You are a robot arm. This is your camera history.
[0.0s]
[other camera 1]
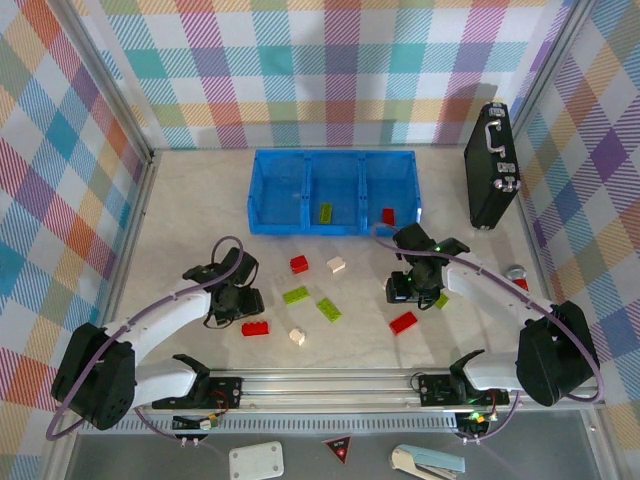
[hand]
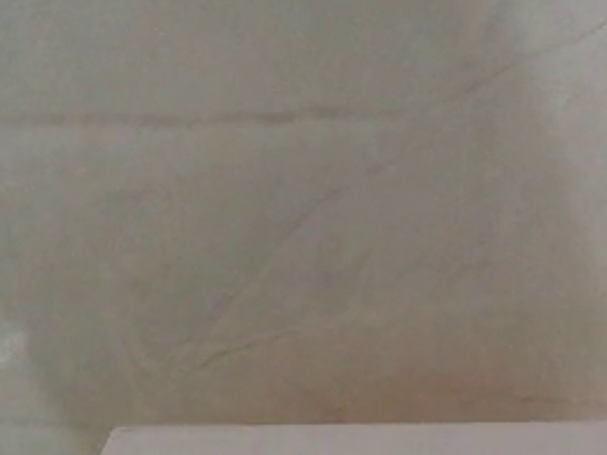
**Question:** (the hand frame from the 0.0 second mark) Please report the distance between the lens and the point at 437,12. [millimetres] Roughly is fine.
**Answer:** About 103 mm.

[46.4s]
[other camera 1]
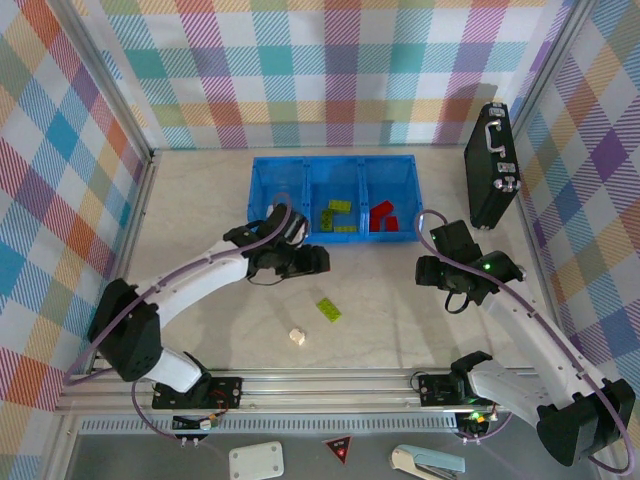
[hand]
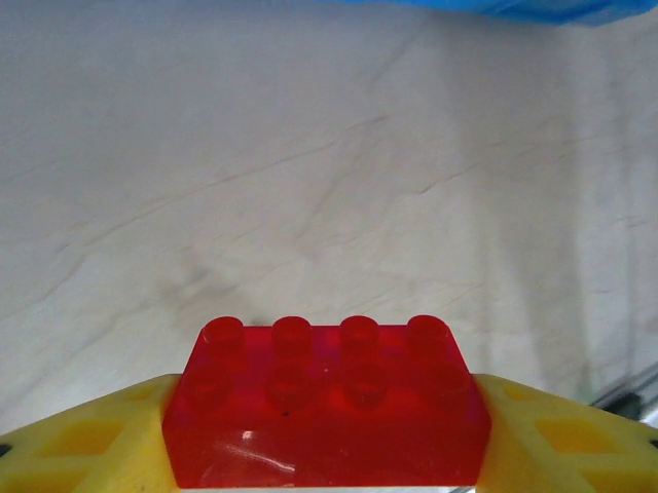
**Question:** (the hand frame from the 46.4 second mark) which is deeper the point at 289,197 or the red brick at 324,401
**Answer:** The point at 289,197 is further.

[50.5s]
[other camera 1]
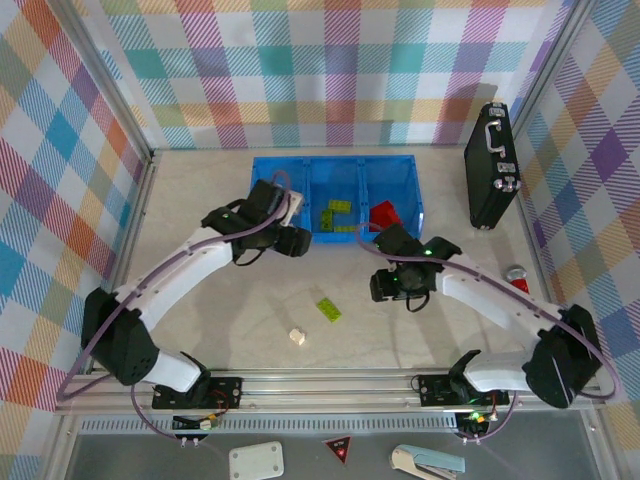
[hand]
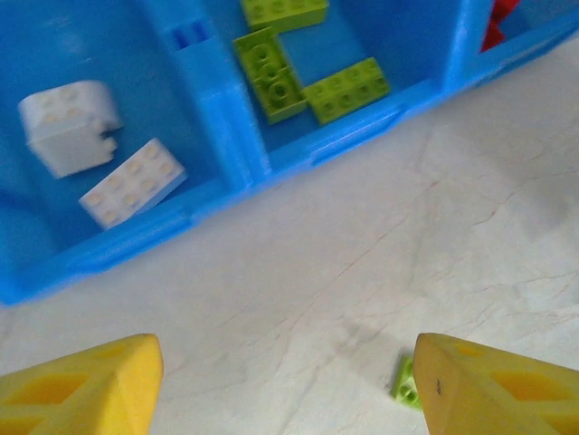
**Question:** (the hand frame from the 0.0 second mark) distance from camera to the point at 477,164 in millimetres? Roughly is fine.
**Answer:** It's 107 mm away.

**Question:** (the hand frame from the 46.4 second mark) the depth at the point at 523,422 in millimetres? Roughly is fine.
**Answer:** It's 68 mm away.

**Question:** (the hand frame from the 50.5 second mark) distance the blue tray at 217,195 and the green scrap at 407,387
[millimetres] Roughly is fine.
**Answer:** ~193 mm

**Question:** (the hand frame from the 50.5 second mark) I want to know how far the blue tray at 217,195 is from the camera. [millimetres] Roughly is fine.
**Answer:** Roughly 211 mm from the viewpoint.

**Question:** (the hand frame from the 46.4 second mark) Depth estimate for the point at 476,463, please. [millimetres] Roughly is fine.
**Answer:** Roughly 76 mm.

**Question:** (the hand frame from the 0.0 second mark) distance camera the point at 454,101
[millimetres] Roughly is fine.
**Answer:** Around 105 mm.

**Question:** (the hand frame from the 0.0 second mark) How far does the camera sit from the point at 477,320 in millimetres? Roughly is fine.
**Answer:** The point at 477,320 sits about 111 mm away.

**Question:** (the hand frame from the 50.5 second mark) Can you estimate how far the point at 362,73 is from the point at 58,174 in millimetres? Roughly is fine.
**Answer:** Looks like 236 mm.

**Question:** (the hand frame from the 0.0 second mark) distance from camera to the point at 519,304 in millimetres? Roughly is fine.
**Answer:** 111 mm from the camera.

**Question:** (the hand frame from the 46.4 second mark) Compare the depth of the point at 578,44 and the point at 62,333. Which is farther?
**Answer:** The more distant is the point at 578,44.

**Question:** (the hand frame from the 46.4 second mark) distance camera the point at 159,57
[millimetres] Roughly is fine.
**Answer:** I'd estimate 171 mm.

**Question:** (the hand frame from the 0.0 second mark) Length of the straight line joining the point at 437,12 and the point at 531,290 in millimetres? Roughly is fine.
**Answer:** That's roughly 35 mm.

